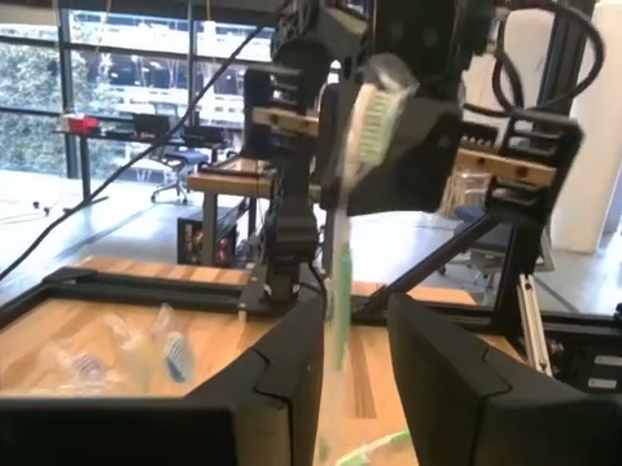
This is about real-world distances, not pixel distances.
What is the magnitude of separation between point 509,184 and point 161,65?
475.2 centimetres

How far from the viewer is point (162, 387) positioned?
1.576 feet

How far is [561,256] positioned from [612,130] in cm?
119.7

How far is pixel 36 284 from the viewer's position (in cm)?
67.6

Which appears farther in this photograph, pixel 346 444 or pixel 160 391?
pixel 160 391

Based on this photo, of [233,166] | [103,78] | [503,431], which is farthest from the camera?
[103,78]

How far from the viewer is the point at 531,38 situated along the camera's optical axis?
12.192 ft

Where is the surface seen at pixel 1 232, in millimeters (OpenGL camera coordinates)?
(-2516, 5, -3450)

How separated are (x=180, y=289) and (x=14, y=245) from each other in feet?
10.51

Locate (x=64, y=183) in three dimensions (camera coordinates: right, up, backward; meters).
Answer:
(-2.687, 0.543, -4.614)

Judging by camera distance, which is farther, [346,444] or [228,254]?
[228,254]

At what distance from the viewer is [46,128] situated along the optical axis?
179.05 inches

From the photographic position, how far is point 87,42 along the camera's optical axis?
4356 mm

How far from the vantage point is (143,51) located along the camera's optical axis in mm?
4332

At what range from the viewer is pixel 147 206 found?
451.9cm

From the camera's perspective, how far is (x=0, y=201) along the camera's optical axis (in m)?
4.00

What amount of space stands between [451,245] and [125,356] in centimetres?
48.2
